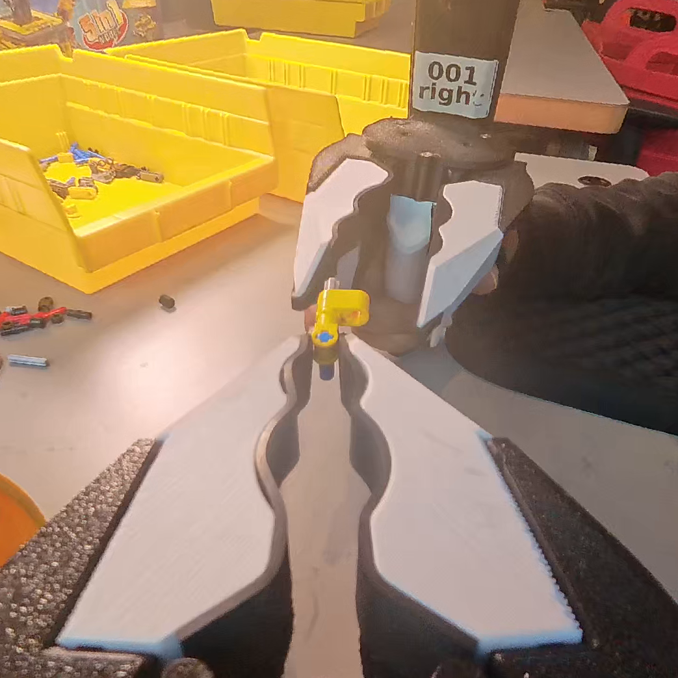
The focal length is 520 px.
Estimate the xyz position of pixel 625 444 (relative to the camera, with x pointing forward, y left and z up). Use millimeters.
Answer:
(277, -153, -60)

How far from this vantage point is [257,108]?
1.509 feet

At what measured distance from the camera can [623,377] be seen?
0.293 m

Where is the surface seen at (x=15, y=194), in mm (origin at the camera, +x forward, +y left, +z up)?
(346, 208, 88)

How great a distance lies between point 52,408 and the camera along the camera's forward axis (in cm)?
28.2

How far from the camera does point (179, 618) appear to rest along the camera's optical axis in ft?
0.204

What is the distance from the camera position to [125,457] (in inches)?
3.53

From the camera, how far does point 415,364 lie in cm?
32.7

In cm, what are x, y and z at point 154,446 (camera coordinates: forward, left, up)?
(9.2, 3.3, -2.0)

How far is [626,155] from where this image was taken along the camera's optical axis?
2.982 ft

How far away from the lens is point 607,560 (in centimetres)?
7.1

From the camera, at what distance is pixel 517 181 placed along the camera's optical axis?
243mm
